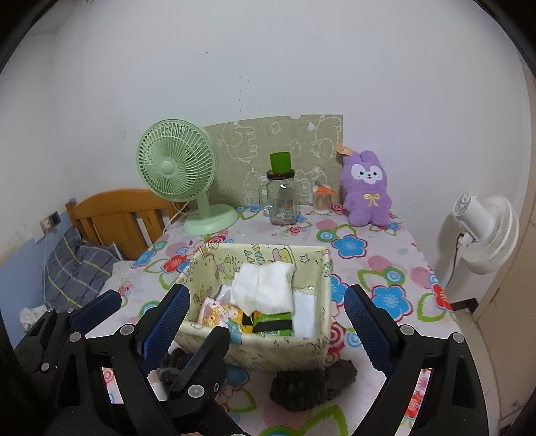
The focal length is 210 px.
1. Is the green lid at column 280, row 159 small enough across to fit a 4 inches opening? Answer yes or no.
yes
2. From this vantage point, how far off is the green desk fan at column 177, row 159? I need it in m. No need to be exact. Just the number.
0.41
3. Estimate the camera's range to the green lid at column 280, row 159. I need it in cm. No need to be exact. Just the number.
48
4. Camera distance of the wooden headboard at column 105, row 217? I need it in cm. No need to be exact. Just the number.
81
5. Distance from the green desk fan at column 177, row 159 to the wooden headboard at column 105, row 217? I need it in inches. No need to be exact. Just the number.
30
